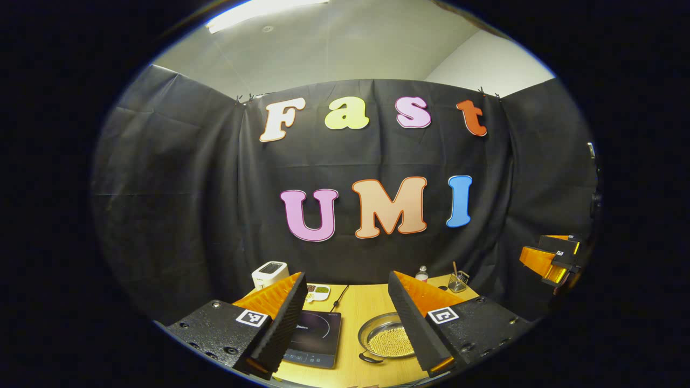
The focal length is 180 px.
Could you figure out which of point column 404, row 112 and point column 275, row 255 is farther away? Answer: Point column 275, row 255
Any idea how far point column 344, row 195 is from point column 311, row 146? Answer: Around 0.311 m
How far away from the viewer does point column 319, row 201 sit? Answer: Around 0.790 m
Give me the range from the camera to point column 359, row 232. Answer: Around 0.776 m
